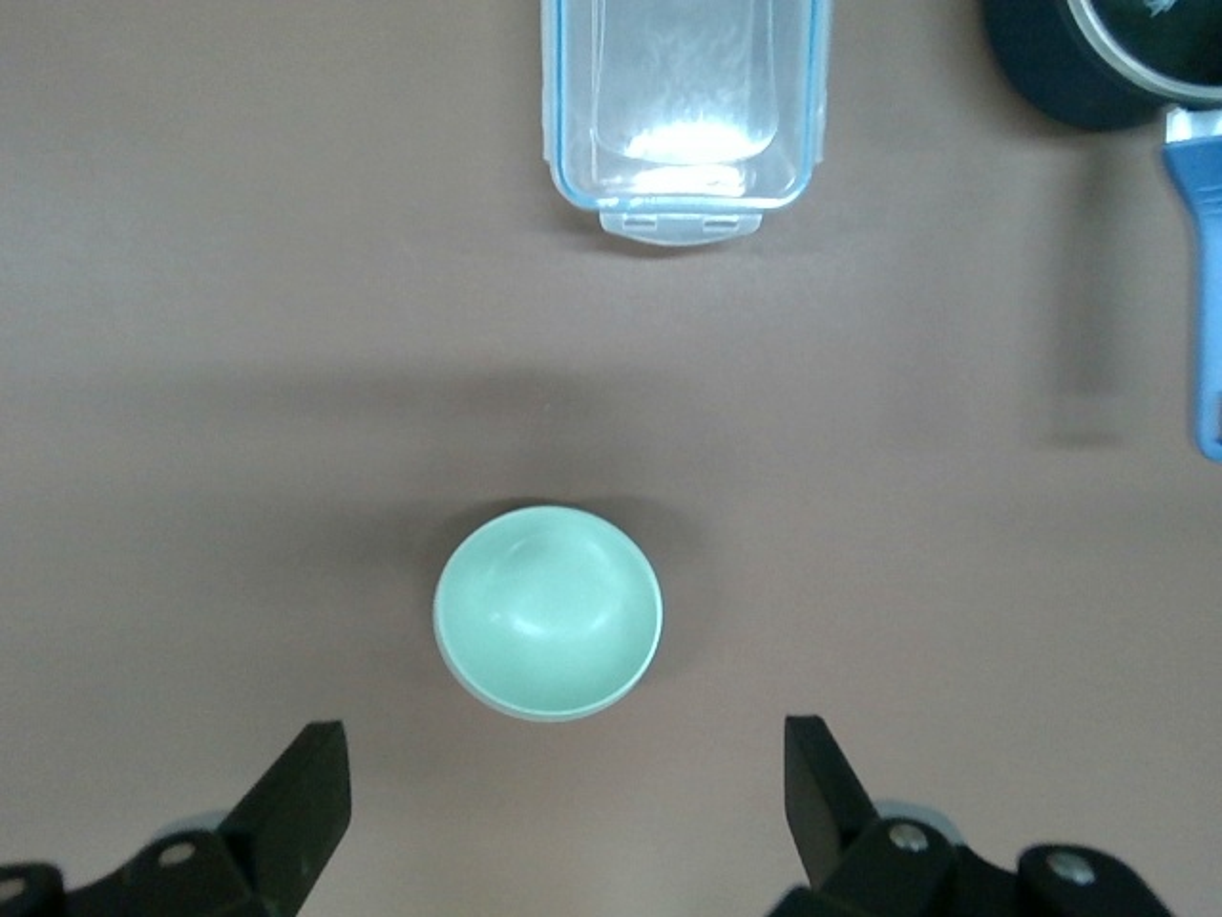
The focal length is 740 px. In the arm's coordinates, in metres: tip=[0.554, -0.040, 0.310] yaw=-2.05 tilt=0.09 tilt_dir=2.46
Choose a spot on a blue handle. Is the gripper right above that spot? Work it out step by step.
Blue handle: pixel (1190, 170)
Where the gripper would land: (602, 459)
Gap right in the image ≈ 0.285 m
Gap up in the image ≈ 0.155 m
Image right, in the arm's axes = (cos(yaw), sin(yaw)) = (cos(-2.05), sin(-2.05)) = (-0.461, -0.887)
Image up, in the arm's axes = (-sin(yaw), cos(yaw)) = (0.887, -0.461)
Move = gap right × image right + gap up × image up = 0.285 × (-0.461, -0.887) + 0.155 × (0.887, -0.461) = (0.006, -0.324) m
Target = tip + move = (0.554, -0.040) + (0.006, -0.324) = (0.560, -0.364) m
Distance to move = √(0.006² + (-0.324)²) = 0.324 m
Lined up (within 0.02 m)? 0.324 ≥ 0.02, so no
